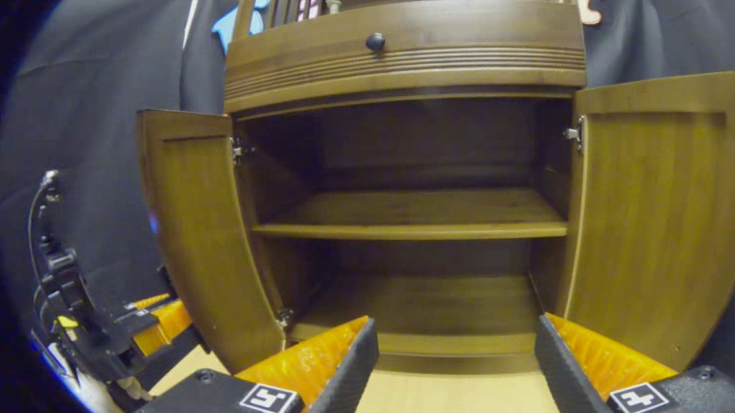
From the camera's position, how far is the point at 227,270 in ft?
1.600

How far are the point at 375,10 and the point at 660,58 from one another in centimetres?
110.1

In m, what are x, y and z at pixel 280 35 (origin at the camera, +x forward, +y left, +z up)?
(0.435, 0.168, 0.314)

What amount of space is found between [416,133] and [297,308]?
568 mm

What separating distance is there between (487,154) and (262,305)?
646 mm

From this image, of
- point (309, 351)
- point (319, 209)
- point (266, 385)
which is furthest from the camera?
point (319, 209)

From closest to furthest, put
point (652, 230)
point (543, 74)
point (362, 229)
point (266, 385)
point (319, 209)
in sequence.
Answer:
point (266, 385) → point (652, 230) → point (543, 74) → point (362, 229) → point (319, 209)

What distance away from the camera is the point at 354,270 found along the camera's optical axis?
911 millimetres

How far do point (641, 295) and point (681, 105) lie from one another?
219mm

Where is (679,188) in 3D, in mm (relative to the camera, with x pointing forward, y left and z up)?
(156, -247, 17)

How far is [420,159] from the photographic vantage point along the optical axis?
775mm

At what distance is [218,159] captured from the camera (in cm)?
47.3

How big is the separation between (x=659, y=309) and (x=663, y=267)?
49 millimetres

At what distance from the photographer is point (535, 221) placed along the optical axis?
1.452 ft

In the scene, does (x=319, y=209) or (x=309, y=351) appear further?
(x=319, y=209)

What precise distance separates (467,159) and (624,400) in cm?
74.2

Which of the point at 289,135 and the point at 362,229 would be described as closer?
the point at 362,229

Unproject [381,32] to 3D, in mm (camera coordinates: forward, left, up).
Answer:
(386, -3, 282)

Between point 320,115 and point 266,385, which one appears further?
point 320,115

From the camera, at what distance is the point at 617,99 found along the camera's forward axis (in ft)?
0.753

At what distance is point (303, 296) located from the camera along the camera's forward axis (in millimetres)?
738

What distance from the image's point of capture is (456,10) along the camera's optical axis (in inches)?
13.49

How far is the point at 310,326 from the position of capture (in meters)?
0.660
